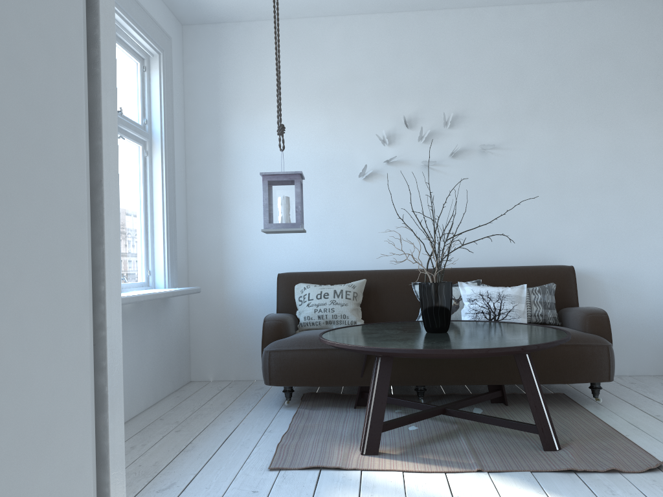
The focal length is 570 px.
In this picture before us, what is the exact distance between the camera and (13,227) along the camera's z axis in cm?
53

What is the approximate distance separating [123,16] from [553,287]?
10.6 ft

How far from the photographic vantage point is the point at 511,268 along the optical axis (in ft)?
13.5

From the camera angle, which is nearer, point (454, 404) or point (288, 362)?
point (454, 404)

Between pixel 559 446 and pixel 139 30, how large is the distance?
3.31 m

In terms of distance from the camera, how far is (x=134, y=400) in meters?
3.46

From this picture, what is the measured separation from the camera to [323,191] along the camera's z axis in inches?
175

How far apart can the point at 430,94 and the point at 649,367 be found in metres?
2.60

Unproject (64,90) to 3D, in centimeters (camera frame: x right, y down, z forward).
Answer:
(-29, -18, 62)

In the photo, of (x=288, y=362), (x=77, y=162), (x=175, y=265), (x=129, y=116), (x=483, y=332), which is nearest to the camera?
(x=77, y=162)

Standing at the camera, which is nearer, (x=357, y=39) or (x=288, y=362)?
(x=288, y=362)

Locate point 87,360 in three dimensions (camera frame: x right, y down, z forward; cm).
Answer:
(-28, 12, 65)

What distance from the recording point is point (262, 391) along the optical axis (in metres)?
4.04

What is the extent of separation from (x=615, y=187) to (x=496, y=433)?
92.7 inches

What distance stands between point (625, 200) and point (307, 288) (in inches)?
96.4

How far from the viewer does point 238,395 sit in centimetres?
394

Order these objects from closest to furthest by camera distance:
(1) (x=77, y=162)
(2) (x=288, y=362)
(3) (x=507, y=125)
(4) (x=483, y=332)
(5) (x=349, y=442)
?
(1) (x=77, y=162) < (5) (x=349, y=442) < (4) (x=483, y=332) < (2) (x=288, y=362) < (3) (x=507, y=125)

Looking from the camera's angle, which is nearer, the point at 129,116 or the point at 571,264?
the point at 129,116

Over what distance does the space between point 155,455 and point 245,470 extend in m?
0.51

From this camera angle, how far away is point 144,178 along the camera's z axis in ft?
12.6

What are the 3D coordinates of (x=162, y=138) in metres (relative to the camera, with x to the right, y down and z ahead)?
(-1.16, -0.82, 3.92)

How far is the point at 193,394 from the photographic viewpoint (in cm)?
402

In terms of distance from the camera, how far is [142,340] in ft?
11.8
